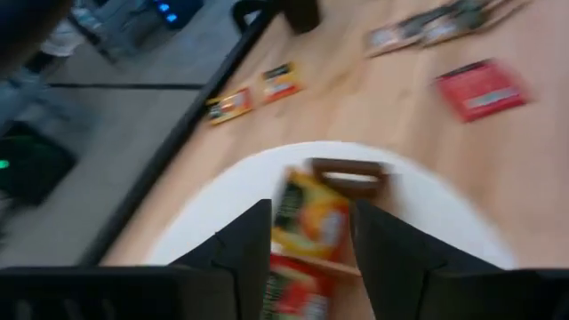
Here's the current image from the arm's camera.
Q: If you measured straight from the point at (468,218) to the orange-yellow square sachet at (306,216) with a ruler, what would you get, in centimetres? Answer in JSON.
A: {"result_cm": 13.4}
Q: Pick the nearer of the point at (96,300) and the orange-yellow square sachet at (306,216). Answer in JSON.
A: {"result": "point at (96,300)"}
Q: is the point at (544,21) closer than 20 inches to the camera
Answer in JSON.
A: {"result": true}
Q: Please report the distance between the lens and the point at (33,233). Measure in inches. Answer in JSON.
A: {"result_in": 80.1}
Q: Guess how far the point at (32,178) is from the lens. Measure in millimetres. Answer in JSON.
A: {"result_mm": 2189}
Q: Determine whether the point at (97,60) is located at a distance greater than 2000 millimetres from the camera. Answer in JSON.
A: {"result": true}
